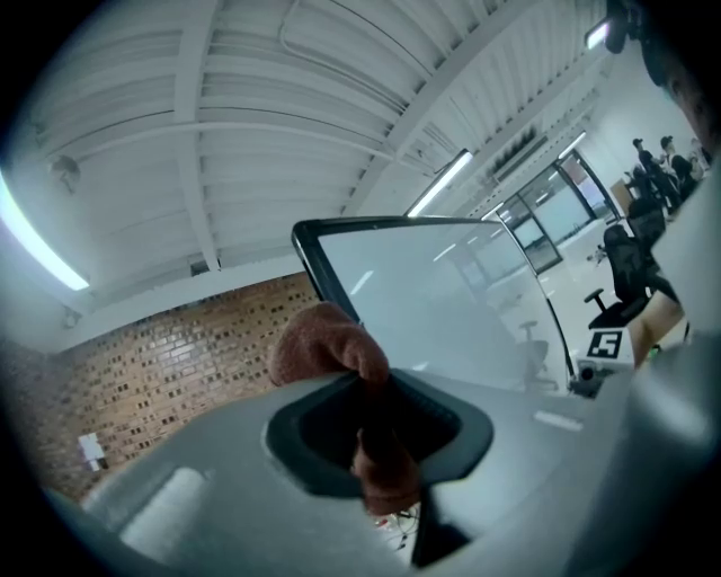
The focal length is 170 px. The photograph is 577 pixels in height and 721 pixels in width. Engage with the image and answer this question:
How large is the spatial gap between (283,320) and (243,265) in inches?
24.91

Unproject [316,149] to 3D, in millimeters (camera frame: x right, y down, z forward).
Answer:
(-375, -1008, 1017)

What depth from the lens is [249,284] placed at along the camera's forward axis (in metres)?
1.327

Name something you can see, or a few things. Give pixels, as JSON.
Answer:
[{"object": "brown cloth", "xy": [328, 344]}]

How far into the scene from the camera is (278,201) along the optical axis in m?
1.294

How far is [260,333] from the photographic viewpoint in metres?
1.227

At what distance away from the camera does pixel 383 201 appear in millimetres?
1997

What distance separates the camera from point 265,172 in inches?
38.92

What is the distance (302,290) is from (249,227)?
2.587ft

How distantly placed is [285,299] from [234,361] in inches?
26.35

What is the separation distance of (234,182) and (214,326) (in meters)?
1.081

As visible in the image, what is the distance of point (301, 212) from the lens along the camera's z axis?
1568 mm

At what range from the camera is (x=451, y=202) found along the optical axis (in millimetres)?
2649

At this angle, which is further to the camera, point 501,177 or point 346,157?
point 501,177

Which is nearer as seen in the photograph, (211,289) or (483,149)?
(211,289)

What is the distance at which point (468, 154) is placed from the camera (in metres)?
1.239

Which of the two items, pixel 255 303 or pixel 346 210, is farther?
pixel 346 210

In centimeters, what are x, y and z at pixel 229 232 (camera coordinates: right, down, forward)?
(-125.2, -49.5, 125.9)
